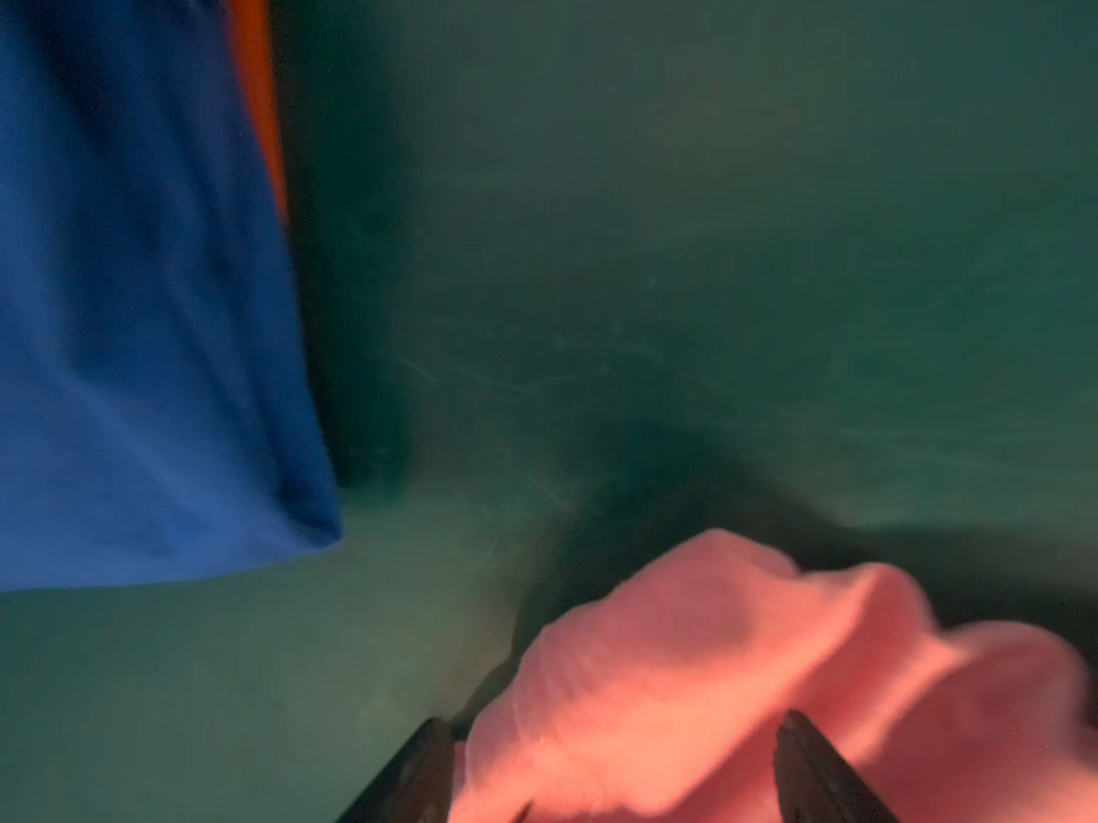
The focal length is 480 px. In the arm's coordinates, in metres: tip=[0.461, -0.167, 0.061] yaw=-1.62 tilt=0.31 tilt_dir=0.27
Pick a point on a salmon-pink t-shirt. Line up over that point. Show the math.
Salmon-pink t-shirt: at (673, 673)
Where the gripper would land: (614, 667)
Gap right in the picture ≈ 0.014 m
Gap up in the picture ≈ 0.000 m
Picture right, in the arm's axes = (cos(yaw), sin(yaw)) = (cos(-1.62), sin(-1.62)) = (-0.049, -0.999)
Picture up, in the arm's axes = (-sin(yaw), cos(yaw)) = (0.999, -0.049)
Move = gap right · picture right + gap up · picture up = 0.014 · (-0.049, -0.999) + 0.000 · (0.999, -0.049) = (-0.001, -0.014) m
Goal = tip + move = (0.461, -0.167) + (-0.001, -0.014) = (0.460, -0.181) m
Length of the move = √((-0.001)² + (-0.014)²) = 0.014 m
Lined up already (within 0.02 m)? 0.014 < 0.02, so yes
